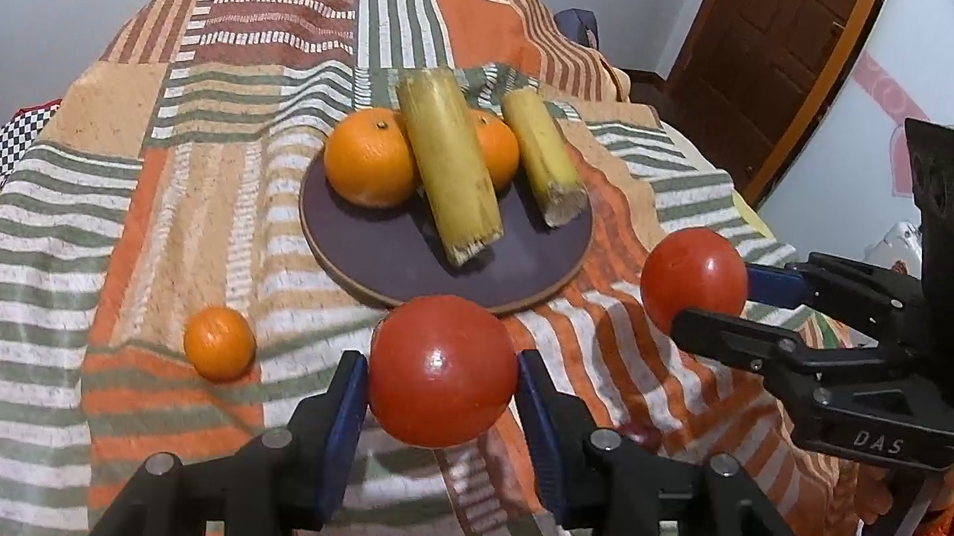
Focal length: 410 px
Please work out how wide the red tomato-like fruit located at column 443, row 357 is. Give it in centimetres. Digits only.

4.0

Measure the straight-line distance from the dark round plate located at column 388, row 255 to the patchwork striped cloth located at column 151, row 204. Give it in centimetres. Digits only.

18.5

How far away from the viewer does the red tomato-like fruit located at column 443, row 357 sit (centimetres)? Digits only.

10.1

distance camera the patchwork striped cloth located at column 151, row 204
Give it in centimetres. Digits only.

24.2

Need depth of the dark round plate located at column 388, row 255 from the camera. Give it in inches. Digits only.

9.3

